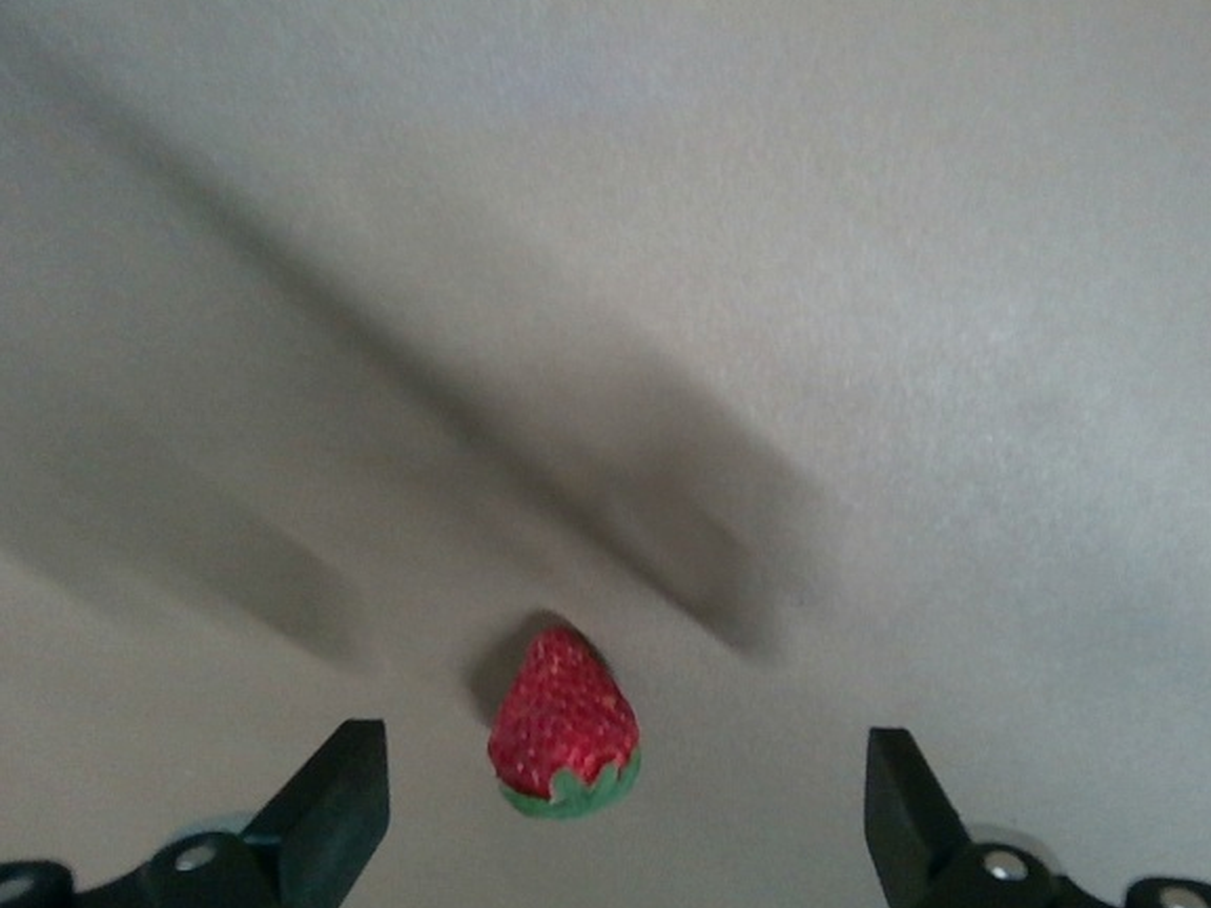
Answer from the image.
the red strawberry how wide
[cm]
Around 2.8cm, I'd say.
